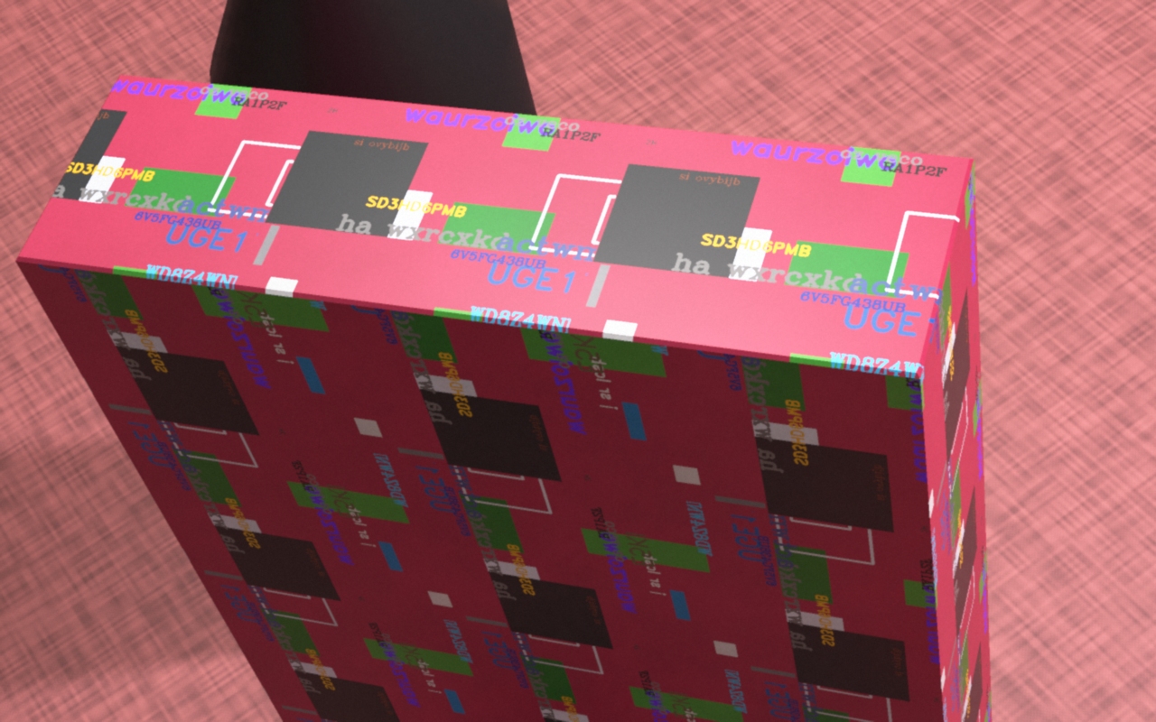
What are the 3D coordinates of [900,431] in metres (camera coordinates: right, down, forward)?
(0.064, 0.014, 0.421)

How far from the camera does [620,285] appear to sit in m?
0.43

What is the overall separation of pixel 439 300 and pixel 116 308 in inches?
3.17

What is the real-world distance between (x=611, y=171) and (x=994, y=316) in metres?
0.38

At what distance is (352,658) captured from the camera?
58.1 cm

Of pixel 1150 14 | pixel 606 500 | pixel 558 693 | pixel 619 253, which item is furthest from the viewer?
pixel 1150 14

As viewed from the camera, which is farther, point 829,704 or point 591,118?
point 591,118

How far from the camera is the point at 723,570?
485 mm

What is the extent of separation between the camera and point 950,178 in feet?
1.42

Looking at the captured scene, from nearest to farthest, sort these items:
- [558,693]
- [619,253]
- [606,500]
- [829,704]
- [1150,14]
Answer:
[619,253]
[606,500]
[829,704]
[558,693]
[1150,14]

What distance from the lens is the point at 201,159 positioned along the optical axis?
474mm

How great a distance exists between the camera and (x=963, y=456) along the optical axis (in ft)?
1.58

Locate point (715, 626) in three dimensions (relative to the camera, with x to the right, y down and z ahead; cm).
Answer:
(3.3, 6.4, 50.7)

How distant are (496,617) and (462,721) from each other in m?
0.07

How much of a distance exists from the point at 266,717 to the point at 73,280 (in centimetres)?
31.5

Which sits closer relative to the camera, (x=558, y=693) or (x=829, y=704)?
(x=829, y=704)

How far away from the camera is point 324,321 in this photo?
0.45 m

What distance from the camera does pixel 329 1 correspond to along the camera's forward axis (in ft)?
1.83

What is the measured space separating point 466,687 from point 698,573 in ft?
0.36

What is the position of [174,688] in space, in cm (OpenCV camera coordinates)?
(-14.4, 11.7, 75.9)

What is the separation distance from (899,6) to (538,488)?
488 millimetres

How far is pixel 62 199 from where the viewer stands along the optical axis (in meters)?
0.47

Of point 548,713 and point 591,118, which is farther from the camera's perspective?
point 591,118
